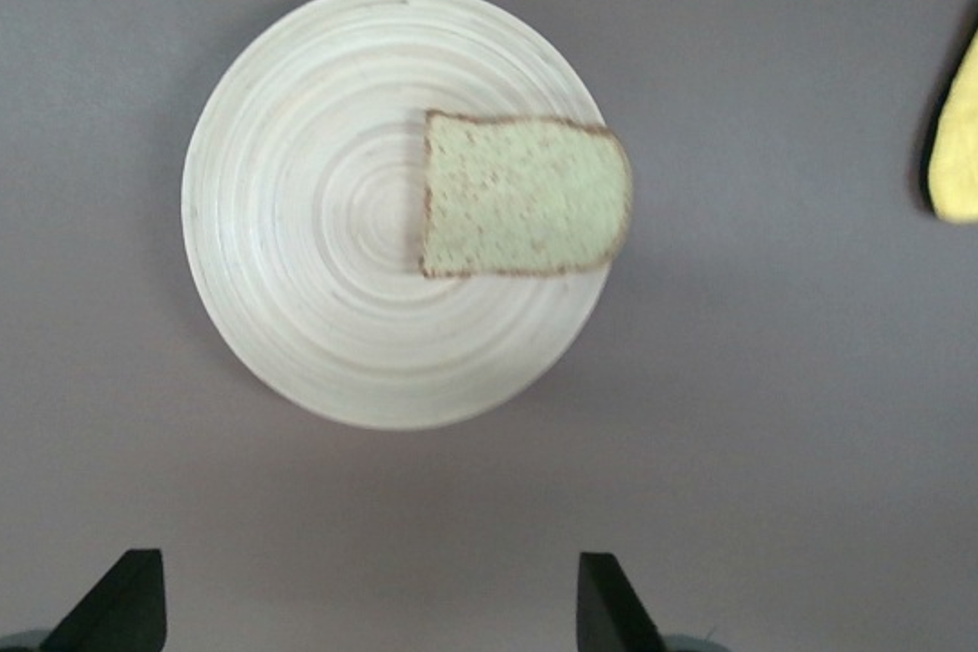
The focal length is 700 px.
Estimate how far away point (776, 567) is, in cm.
65.3
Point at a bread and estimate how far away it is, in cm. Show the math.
Pixel: (527, 192)
Edge pixels: (427, 193), (631, 201)
Size in the image = sqrt((631 - 427)**2 + (201 - 193)**2) = 204 px
Actual size ~ 14.1 cm
Distance from the camera = focal length * actual size / size in the image = 700 * 14.1 / 204 = 48.4 cm
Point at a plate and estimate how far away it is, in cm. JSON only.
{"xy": [303, 203], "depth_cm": 49.5}
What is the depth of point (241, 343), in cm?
48.6
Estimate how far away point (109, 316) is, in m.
0.505
